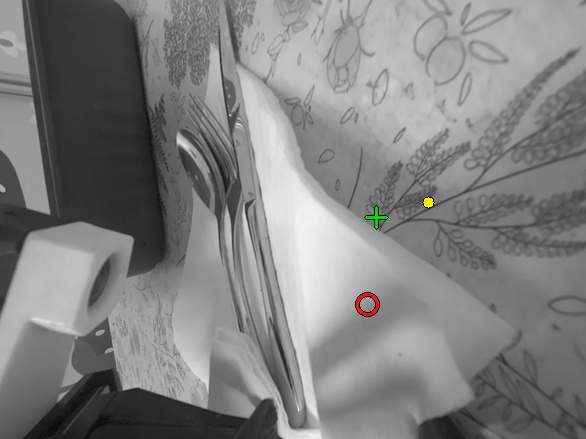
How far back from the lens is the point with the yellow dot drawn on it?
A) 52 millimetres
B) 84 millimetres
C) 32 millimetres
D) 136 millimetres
B) 84 millimetres
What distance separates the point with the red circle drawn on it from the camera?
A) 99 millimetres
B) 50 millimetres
A) 99 millimetres
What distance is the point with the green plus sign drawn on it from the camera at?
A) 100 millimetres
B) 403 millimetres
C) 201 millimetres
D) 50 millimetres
A) 100 millimetres
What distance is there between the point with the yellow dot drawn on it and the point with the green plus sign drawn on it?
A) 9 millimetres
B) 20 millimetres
B) 20 millimetres
